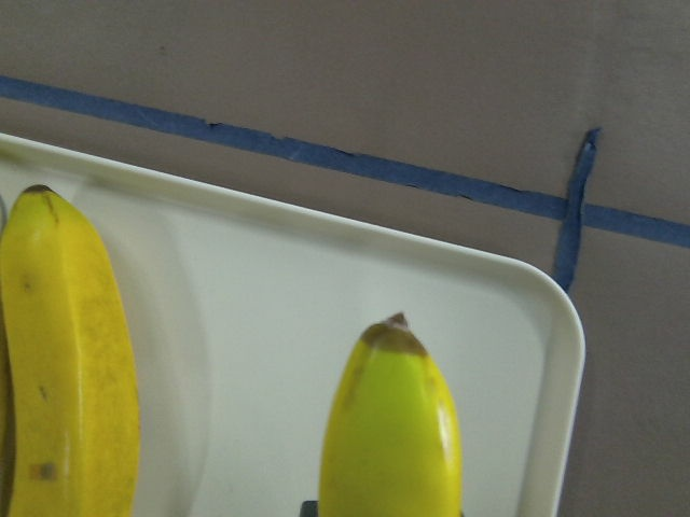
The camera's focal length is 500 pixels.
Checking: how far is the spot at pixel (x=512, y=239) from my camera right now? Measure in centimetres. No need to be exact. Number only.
22
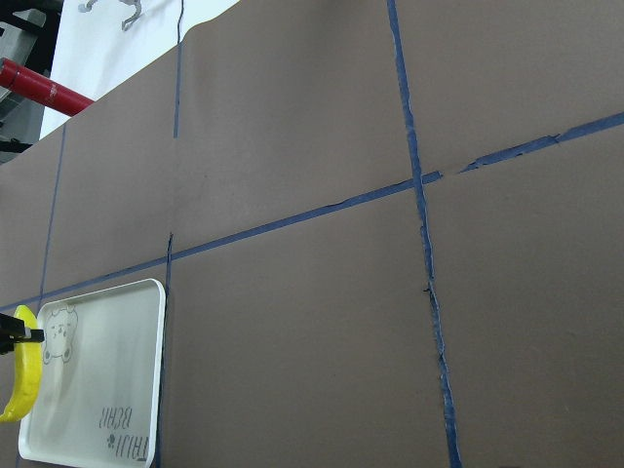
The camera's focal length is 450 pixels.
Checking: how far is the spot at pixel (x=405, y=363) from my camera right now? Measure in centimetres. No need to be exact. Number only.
42
